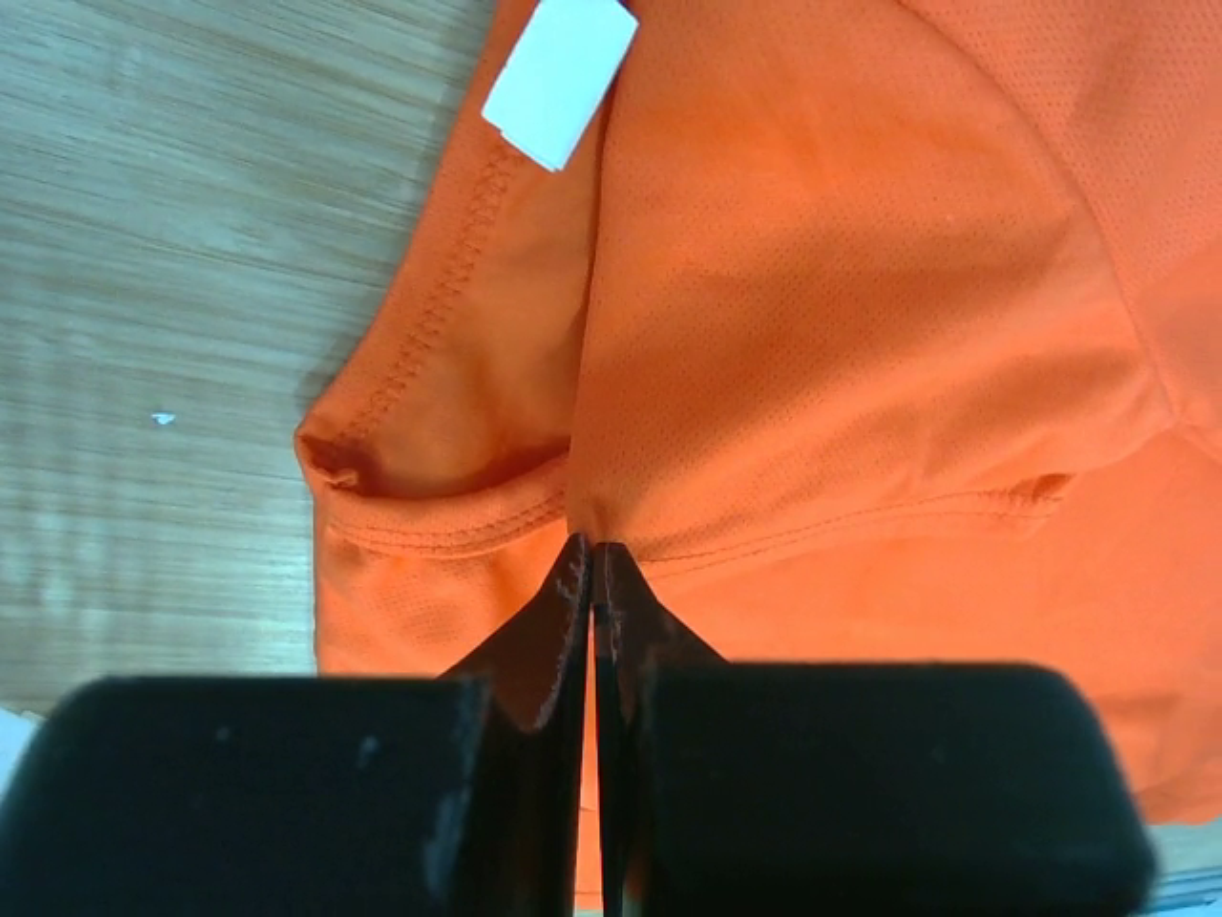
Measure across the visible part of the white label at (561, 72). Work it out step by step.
True size ≈ 1.6 cm
Edges: (516, 48), (603, 95)
Size in the image = √((603 - 516)² + (95 - 48)²) = 99 px
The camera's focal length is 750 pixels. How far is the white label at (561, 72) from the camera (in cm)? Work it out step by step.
Distance = focal length · true size / size in the image = 750 · 1.6 / 99 = 12.1 cm
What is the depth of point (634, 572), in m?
0.124
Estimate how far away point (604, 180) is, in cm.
13.7
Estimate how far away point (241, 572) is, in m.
0.174
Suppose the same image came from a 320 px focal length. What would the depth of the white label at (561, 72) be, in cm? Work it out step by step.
Distance = focal length · true size / size in the image = 320 · 1.6 / 99 = 5.2 cm
